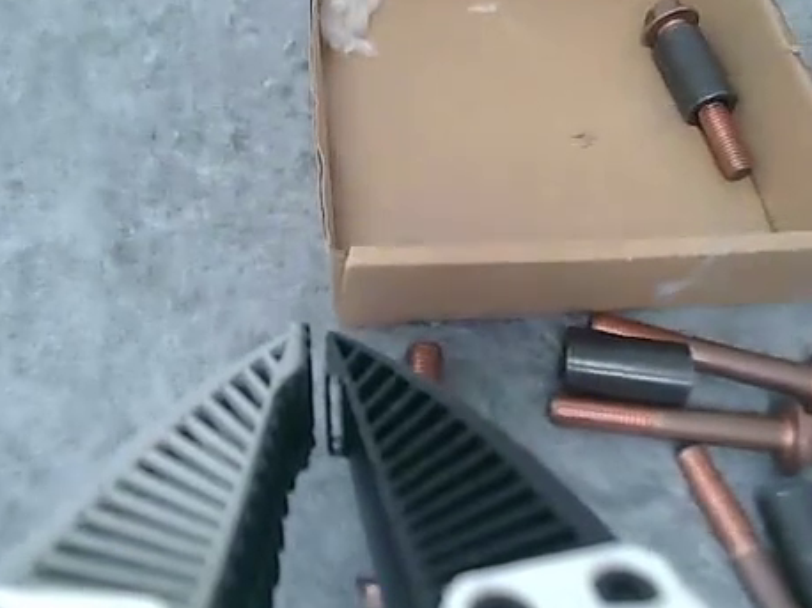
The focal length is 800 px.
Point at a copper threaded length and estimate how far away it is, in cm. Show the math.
Pixel: (717, 121)
Endpoints: (708, 103), (740, 177)
Size in the image = sqrt((740 - 708)^2 + (177 - 103)^2) = 81 px
Actual size ≈ 2.6 cm
Distance = focal length * actual size / size in the image = 800 * 2.6 / 81 = 25.7 cm
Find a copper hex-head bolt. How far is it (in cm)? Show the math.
Pixel: (692, 71)
Endpoints: (657, 2), (747, 173)
Size in the image = sqrt((747 - 657)^2 + (173 - 2)^2) = 193 px
Actual size ≈ 6.4 cm
Distance = focal length * actual size / size in the image = 800 * 6.4 / 193 = 26.5 cm
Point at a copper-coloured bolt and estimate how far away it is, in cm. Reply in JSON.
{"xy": [791, 435], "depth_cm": 20.5}
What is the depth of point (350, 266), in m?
0.180
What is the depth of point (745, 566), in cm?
19.4
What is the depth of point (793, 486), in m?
0.200
